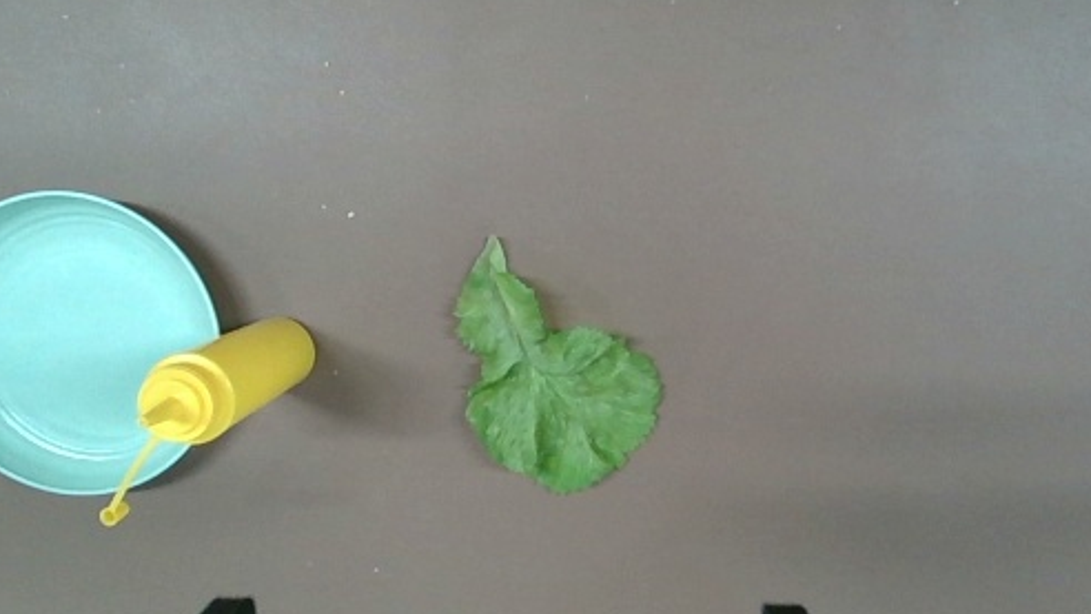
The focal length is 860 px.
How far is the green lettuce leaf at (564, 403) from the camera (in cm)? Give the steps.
Real size ≈ 14.0 cm
Edges: (459, 321), (628, 453)
Size in pixels = √((628 − 459)² + (453 − 321)²) = 214 px
Distance from the camera = focal length × real size / size in pixels = 860 × 14.0 / 214 = 56.3 cm
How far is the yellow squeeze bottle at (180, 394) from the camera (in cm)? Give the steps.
Real size ≈ 4.6 cm
Edges: (157, 364), (213, 437)
Size in pixels = √((213 − 157)² + (437 − 364)²) = 92 px
Distance from the camera = focal length × real size / size in pixels = 860 × 4.6 / 92 = 43.0 cm
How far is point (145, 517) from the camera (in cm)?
58.9
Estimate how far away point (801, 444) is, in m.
0.563
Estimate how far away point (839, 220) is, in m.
0.542
